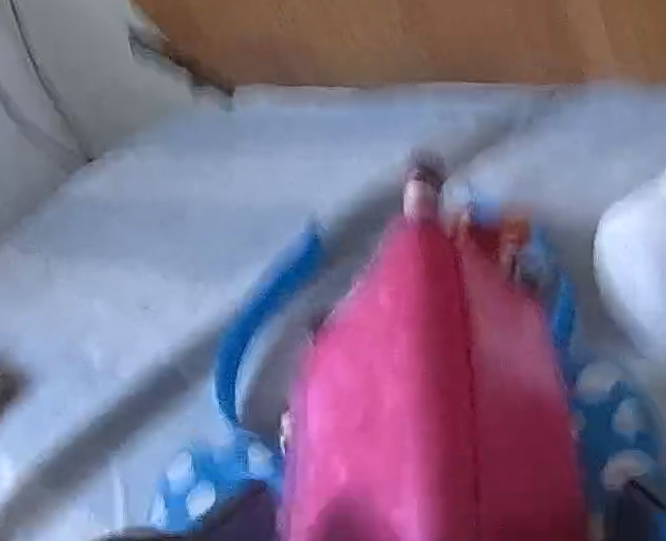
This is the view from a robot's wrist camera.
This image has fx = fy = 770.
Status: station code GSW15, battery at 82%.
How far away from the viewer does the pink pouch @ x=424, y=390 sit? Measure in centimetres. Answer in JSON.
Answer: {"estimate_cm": 12.2}
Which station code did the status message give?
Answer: The station code is GSW15.
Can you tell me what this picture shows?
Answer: A blurry close-up shows a bright pink pouch-like item with blue, white-spotted material on both sides, resting on a pale surface.
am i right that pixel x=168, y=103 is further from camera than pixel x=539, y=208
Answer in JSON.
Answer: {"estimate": true}
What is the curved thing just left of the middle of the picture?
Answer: It's a blue, strap-like loop.
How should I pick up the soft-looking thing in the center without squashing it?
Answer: Grip it gently near the top.
